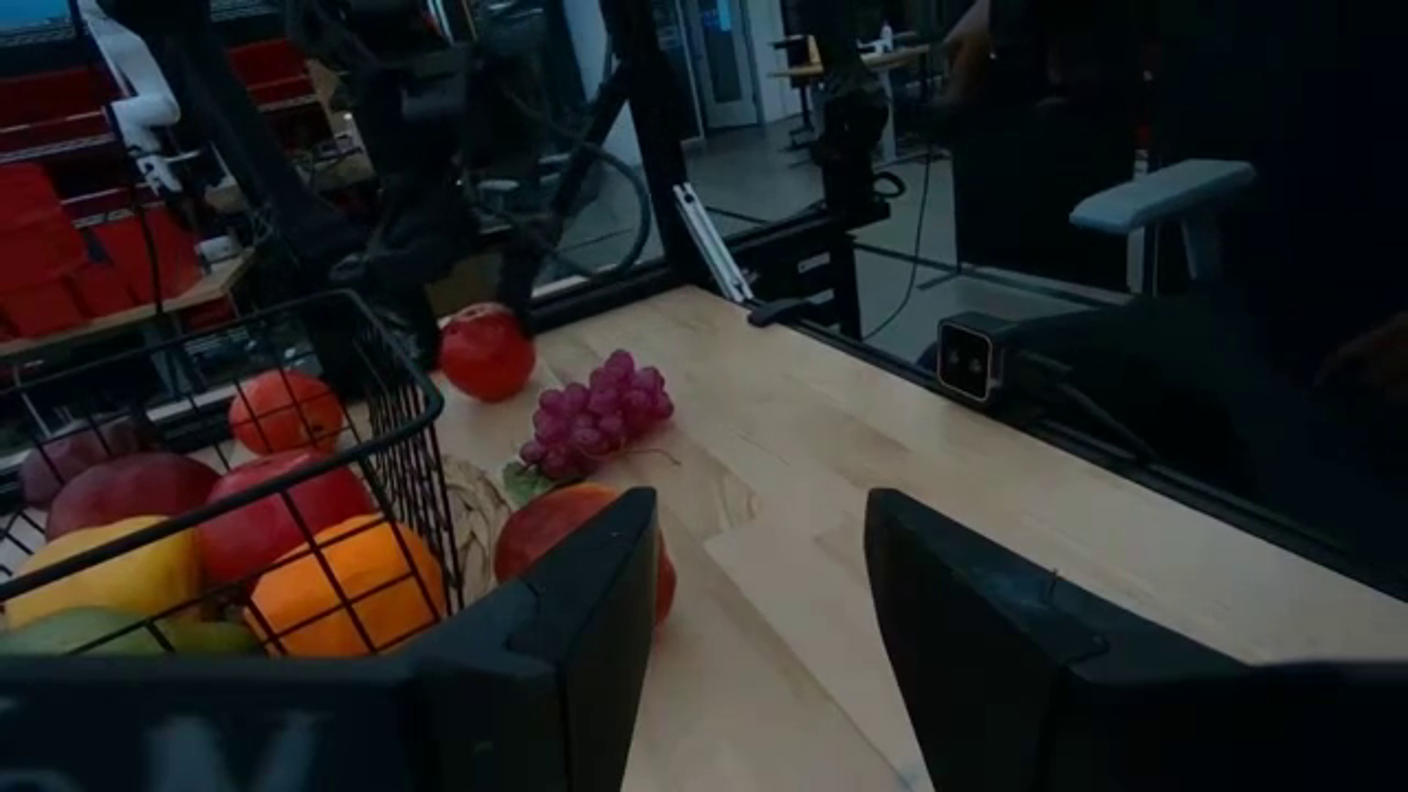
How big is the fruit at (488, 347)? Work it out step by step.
Actual size ~ 8.5 cm
Edge pixels: (488, 302), (488, 401)
Apparent size = 401 - 302 = 99 px
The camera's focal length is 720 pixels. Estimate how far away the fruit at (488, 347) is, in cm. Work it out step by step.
Distance = focal length * actual size / apparent size = 720 * 8.5 / 99 = 61.8 cm
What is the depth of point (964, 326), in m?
0.435
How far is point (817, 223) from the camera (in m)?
0.849
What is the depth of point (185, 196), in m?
2.145
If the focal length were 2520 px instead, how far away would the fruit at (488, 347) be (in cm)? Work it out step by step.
Distance = focal length * actual size / apparent size = 2520 * 8.5 / 99 = 216.4 cm
